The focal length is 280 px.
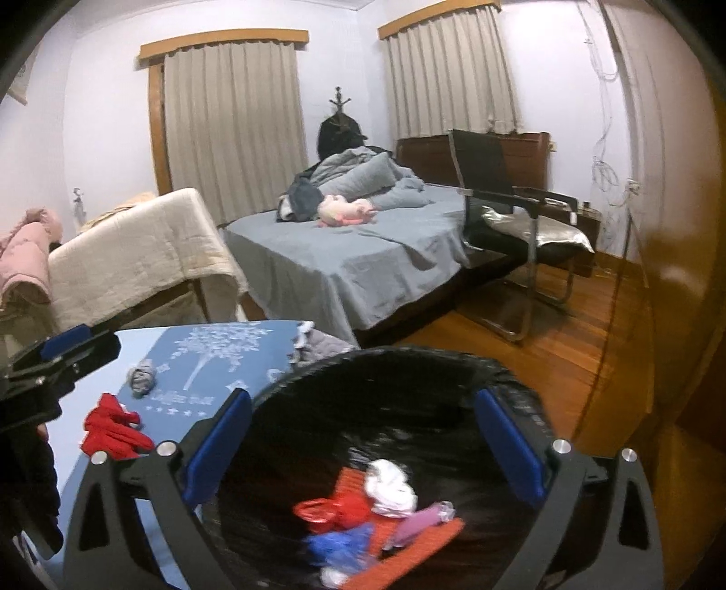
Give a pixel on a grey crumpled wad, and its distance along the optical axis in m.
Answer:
[143,377], 0.331 m

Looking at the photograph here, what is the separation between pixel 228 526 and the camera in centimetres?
16.5

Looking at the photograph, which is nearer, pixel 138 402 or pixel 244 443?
pixel 244 443

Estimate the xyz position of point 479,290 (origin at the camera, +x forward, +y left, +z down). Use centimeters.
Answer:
(153.1, -67.7, -11.0)

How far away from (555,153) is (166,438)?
8.883ft

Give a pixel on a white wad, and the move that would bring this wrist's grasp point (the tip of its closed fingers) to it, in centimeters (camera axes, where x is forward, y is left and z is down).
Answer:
[390, 488], offset (16.0, -3.2, 18.1)

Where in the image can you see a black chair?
[499, 191]

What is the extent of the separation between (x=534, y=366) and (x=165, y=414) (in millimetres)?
1187

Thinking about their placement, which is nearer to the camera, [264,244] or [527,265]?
[264,244]

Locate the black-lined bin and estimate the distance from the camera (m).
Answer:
(409, 359), 0.344 m

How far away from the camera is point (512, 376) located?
10.37 inches

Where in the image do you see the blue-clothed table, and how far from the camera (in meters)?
[218,359], 0.410 meters

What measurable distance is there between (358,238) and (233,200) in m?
2.001

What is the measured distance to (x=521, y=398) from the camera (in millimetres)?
237

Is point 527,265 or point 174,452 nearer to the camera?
point 174,452

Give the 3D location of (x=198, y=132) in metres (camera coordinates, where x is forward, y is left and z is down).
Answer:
(1.893, 1.554, -1.667)

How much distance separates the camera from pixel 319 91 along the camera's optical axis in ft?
8.068

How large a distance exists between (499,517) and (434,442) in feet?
0.455

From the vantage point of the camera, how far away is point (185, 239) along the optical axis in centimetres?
67.7

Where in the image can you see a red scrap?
(114, 429)

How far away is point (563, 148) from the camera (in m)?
1.539

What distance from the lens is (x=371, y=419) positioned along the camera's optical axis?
38.3 centimetres

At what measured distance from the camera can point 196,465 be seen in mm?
62
